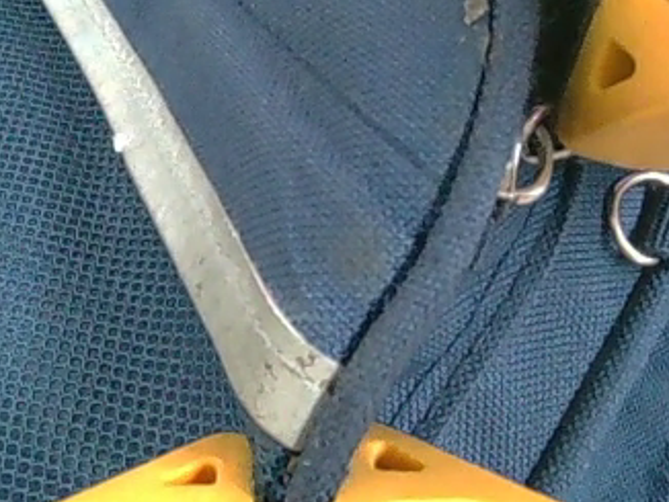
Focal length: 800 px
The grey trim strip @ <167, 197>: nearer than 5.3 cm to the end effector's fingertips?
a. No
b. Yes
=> b
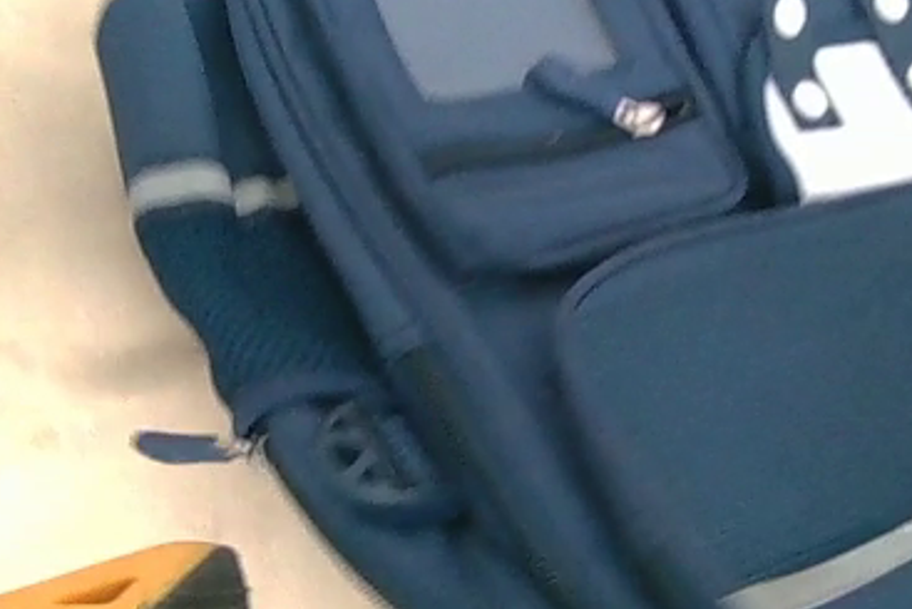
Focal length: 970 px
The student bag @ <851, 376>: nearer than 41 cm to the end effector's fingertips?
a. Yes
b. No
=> a
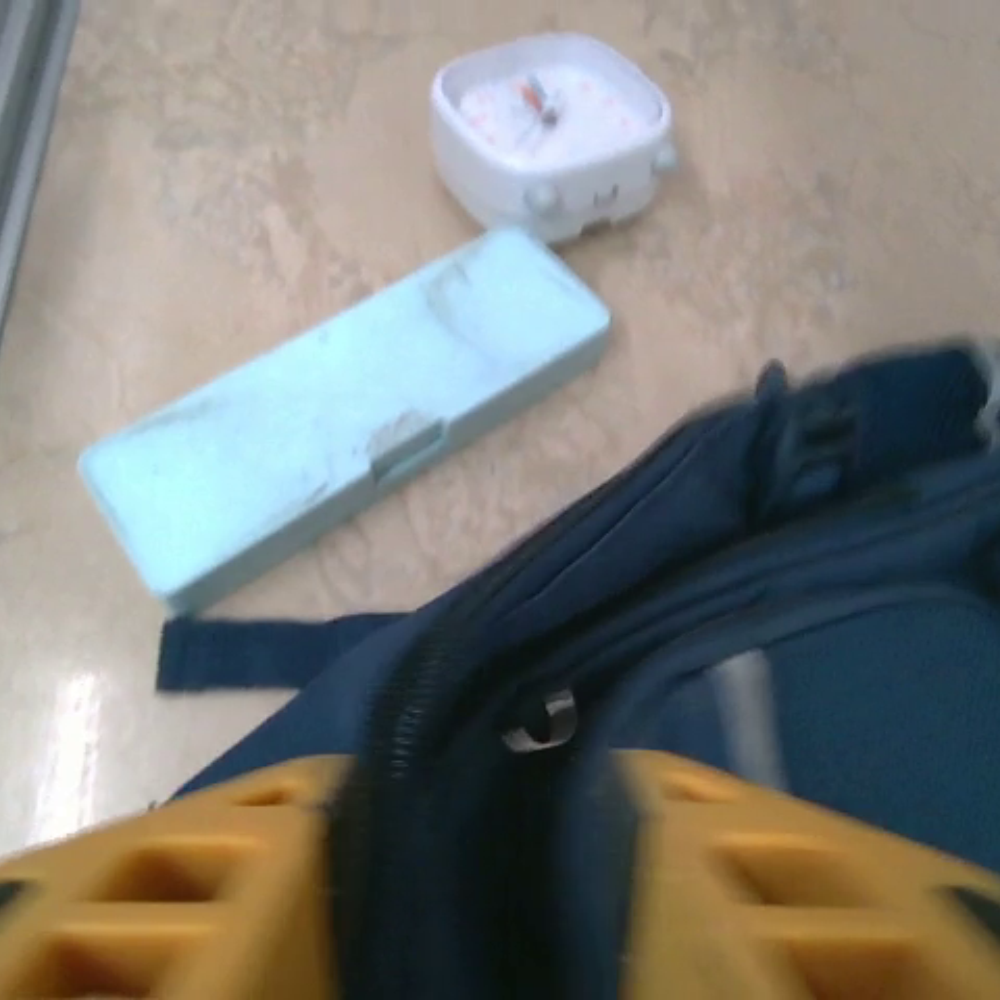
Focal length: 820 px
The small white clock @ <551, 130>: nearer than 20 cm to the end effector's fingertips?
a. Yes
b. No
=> b
